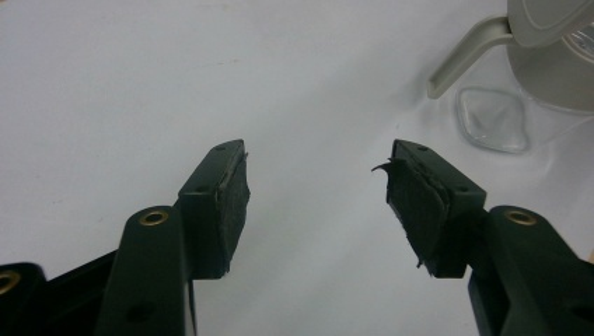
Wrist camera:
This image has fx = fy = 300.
In this image, the depth of the jar at 554,72 is roughly 17.9 cm.
Looking at the spot at 100,186 and the spot at 591,163, the one further back is the spot at 591,163.
The real-world distance between the jar at 554,72 and the spot at 100,186 is approximately 29.8 cm.
In this photo, of the spot at 23,221 and the spot at 52,16, the one closer to the camera is the spot at 23,221.
In camera coordinates, the spot at 470,111 has a depth of 28.0 cm.
Relative to the camera, the spot at 111,55 sits at a depth of 25.5 cm.
The z-distance from the camera to the spot at 139,161 is 21.9 cm.
The actual distance between the spot at 52,16 and the spot at 591,163 is close to 50.1 cm.
